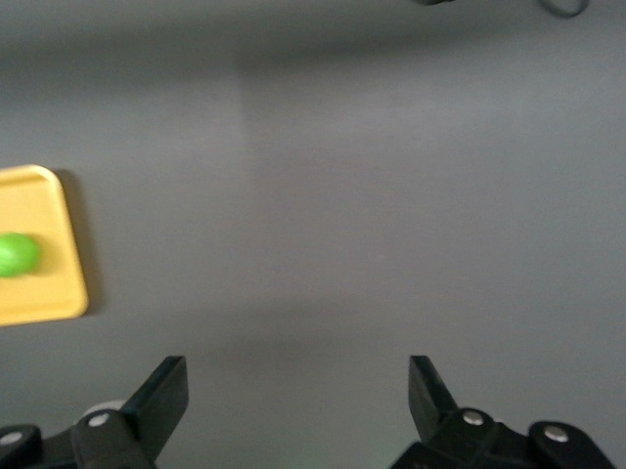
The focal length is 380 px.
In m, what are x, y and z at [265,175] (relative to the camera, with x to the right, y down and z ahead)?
(-0.082, -0.099, 0.621)

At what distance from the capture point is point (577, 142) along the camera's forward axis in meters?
0.570

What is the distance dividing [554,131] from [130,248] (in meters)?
0.718

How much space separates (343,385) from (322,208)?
314mm

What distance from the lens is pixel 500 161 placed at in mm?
584

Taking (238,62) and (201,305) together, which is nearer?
(238,62)

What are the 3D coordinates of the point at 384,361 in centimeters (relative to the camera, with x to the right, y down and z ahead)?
(11.9, 21.5, 65.0)

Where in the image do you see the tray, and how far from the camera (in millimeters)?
(59, 244), 670 millimeters

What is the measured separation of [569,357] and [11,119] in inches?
40.47

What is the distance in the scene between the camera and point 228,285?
25.83 inches

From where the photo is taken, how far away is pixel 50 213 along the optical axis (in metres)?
0.663

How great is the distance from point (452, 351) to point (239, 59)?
594 mm

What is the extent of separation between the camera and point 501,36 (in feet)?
1.831

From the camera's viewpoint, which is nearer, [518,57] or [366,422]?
[518,57]

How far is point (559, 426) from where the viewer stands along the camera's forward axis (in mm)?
97

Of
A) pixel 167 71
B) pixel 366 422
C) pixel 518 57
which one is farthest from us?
pixel 366 422

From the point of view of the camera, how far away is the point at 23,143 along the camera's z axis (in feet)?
2.141

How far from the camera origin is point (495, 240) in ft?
1.978
